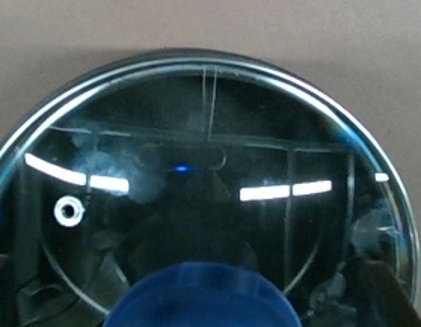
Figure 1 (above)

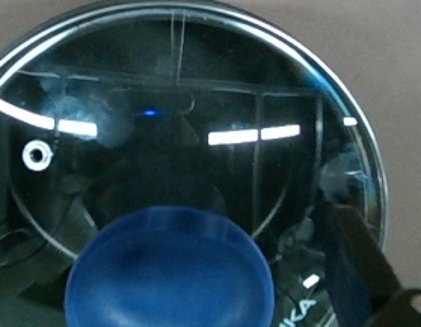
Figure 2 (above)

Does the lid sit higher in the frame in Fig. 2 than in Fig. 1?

yes

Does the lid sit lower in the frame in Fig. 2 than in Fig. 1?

no

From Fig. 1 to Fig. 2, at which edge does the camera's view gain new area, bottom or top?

bottom

